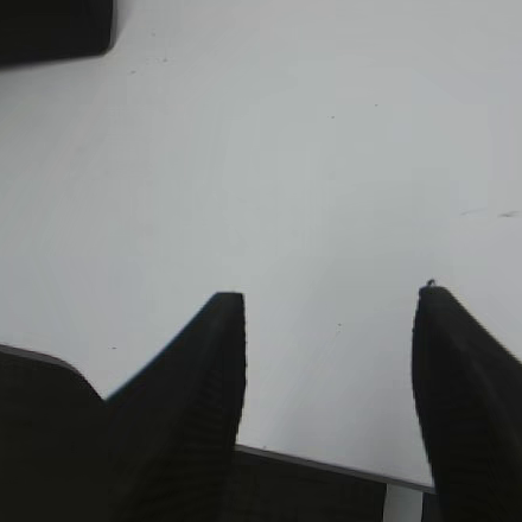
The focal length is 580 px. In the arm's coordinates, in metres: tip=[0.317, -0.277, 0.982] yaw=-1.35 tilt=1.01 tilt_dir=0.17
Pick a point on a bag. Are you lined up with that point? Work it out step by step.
Bag: at (26, 6)
Spot straight below the gripper: (294, 491)
Offset right in the image ≈ -0.190 m
Offset up in the image ≈ 0.296 m
Image right, in the arm's axes = (cos(yaw), sin(yaw)) = (cos(-1.35), sin(-1.35)) = (0.219, -0.976)
Image up, in the arm's axes = (-sin(yaw), cos(yaw)) = (0.976, 0.219)
Move = offset right × image right + offset up × image up = -0.190 × (0.219, -0.976) + 0.296 × (0.976, 0.219) = (0.247, 0.250) m
Target = tip + move = (0.317, -0.277) + (0.247, 0.250) = (0.564, -0.027) m
Distance to move = √(0.247² + 0.250²) = 0.351 m
Lined up (within 0.02 m)? 0.351 ≥ 0.02, so no
